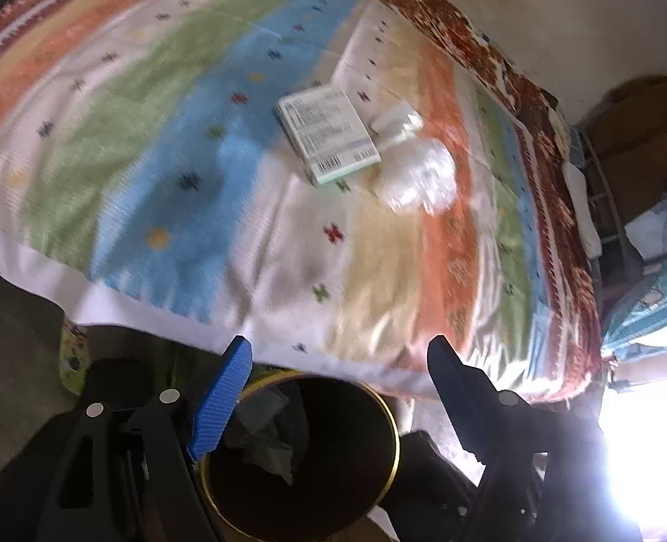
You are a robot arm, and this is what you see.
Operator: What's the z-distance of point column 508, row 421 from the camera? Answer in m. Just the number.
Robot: 0.063
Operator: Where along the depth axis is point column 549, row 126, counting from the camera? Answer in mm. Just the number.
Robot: 816
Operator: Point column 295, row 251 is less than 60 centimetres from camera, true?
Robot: Yep.
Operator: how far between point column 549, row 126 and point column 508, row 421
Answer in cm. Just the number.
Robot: 130.5
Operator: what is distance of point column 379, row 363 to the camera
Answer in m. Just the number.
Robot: 0.288
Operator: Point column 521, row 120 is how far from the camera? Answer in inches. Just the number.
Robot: 30.1
